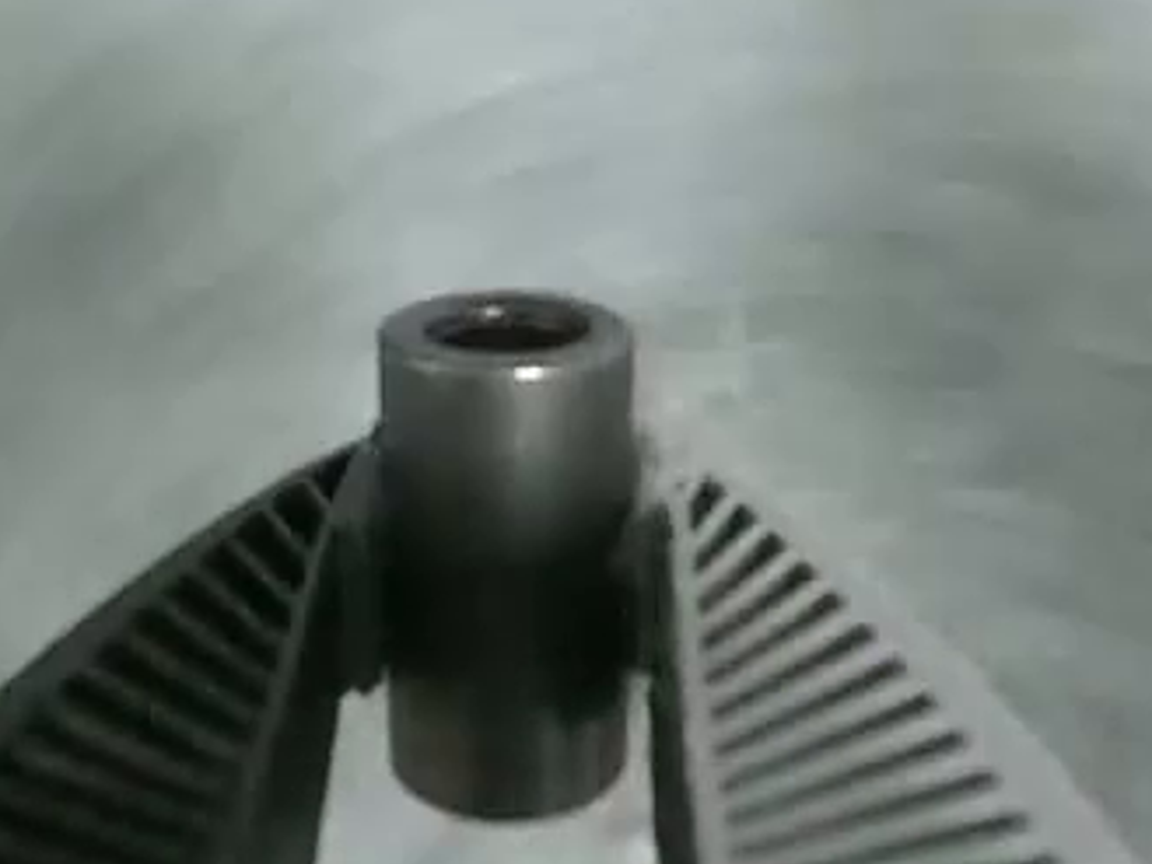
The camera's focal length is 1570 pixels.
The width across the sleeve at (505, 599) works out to 0.8 inches.
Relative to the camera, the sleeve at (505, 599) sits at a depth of 4.7 inches.
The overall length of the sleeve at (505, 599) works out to 1.7 inches.
